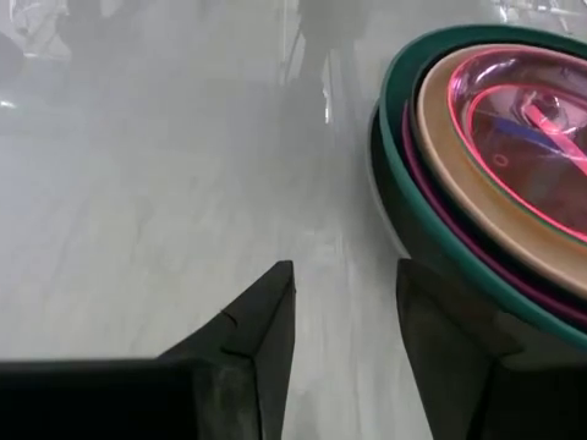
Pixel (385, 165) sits 8.0 in from the camera.
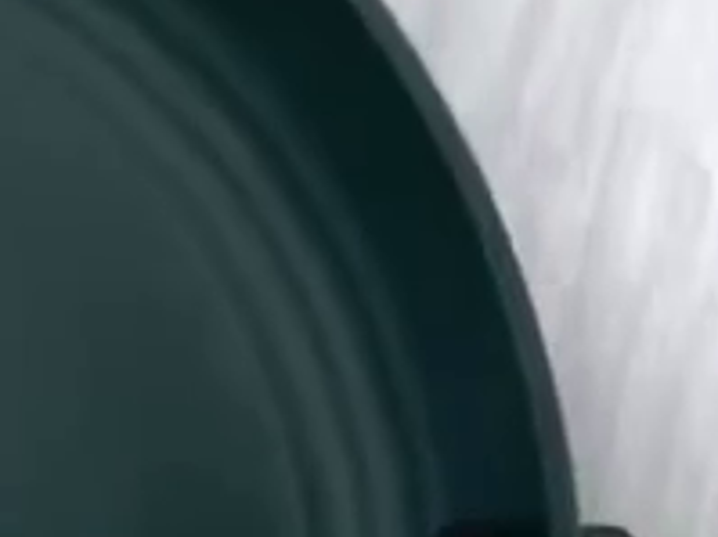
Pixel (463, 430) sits 4.7 in from the camera.
